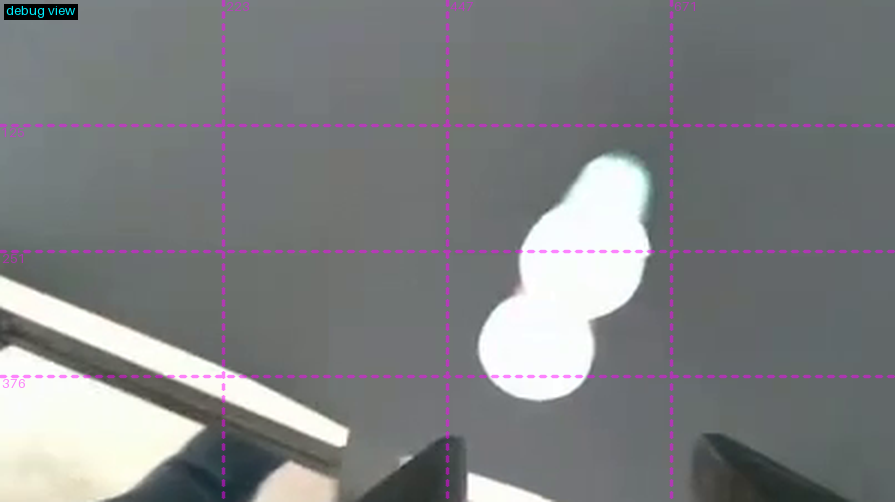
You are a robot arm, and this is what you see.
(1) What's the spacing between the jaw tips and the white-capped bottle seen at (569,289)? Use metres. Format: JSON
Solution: {"estimate_m": 0.067}
